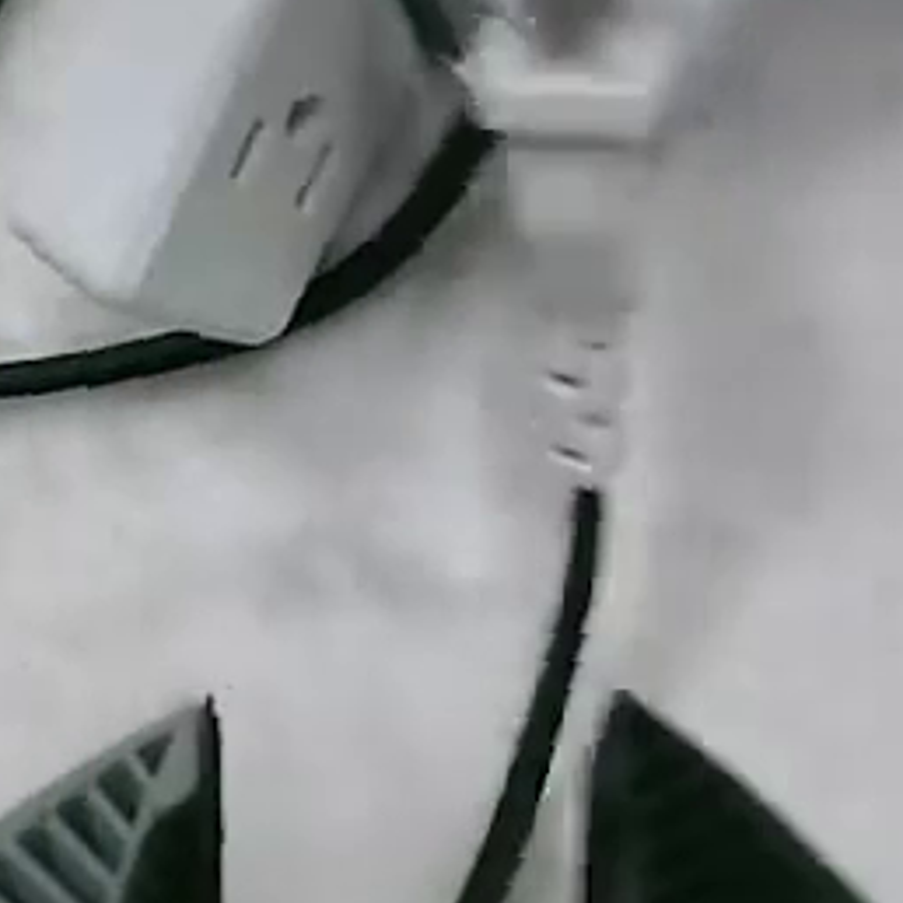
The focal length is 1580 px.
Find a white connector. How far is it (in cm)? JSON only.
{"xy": [246, 71], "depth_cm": 15.1}
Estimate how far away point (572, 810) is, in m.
0.172
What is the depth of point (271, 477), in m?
0.185
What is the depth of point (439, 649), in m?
0.177
